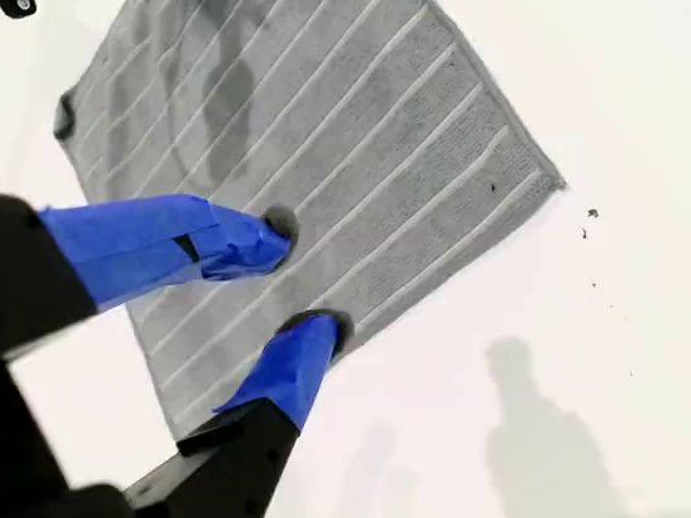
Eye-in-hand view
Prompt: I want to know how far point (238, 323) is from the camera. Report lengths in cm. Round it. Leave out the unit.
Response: 35

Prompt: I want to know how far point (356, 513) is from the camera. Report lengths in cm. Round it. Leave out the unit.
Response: 29

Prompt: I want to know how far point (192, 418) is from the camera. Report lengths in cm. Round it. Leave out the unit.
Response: 38

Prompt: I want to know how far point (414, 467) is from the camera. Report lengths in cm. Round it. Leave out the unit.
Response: 27

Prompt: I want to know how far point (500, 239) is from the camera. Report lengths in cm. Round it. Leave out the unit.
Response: 25

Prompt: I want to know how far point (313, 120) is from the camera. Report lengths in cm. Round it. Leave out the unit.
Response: 32

